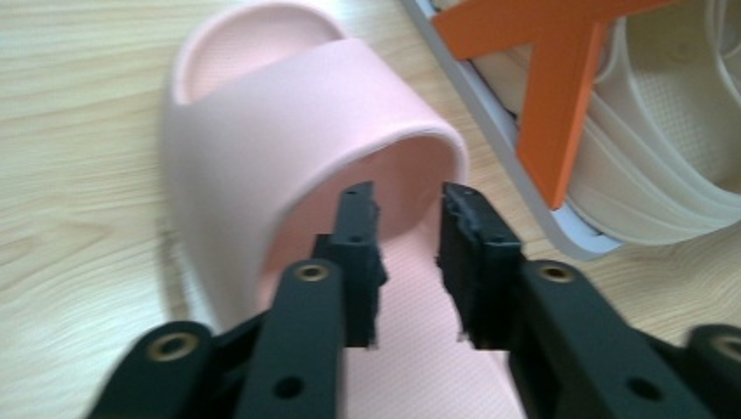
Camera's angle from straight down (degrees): 29
